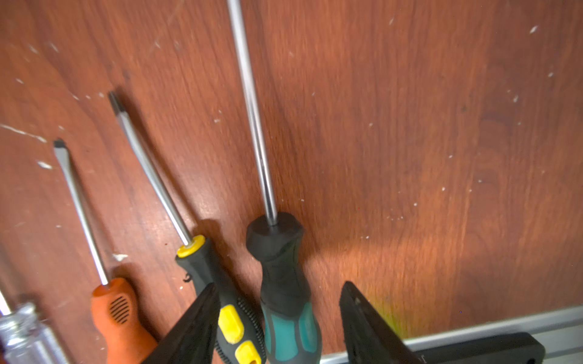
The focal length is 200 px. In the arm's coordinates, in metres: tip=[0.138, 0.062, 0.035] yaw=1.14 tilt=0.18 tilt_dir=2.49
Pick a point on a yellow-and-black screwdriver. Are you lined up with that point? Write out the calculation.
Yellow-and-black screwdriver: at (240, 345)
Going straight down, the gripper lands at: (278, 280)
Offset right in the image ≈ -0.020 m
Offset up in the image ≈ -0.037 m
Image right, in the arm's axes = (cos(yaw), sin(yaw)) = (cos(1.14), sin(1.14)) = (0.418, 0.909)
Image up, in the arm's axes = (-sin(yaw), cos(yaw)) = (-0.909, 0.418)
Move = offset right · image right + offset up · image up = -0.020 · (0.418, 0.909) + (-0.037) · (-0.909, 0.418) = (0.025, -0.034) m
Goal = tip + move = (0.138, 0.062) + (0.025, -0.034) = (0.163, 0.028) m
Length of the move = √(0.025² + (-0.034)²) = 0.042 m
Lined up (within 0.02 m)? 0.042 ≥ 0.02, so no
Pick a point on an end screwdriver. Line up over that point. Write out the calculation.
End screwdriver: at (130, 342)
Going straight down, the gripper lands at: (278, 280)
Offset right in the image ≈ -0.082 m
Offset up in the image ≈ -0.040 m
Image right, in the arm's axes = (cos(yaw), sin(yaw)) = (cos(1.14), sin(1.14)) = (0.418, 0.909)
Image up, in the arm's axes = (-sin(yaw), cos(yaw)) = (-0.909, 0.418)
Move = offset right · image right + offset up · image up = -0.082 · (0.418, 0.909) + (-0.040) · (-0.909, 0.418) = (0.002, -0.091) m
Goal = tip + move = (0.138, 0.062) + (0.002, -0.091) = (0.140, -0.029) m
Length of the move = √(0.002² + (-0.091)²) = 0.091 m
Already lined up (within 0.02 m)? 0.091 ≥ 0.02, so no
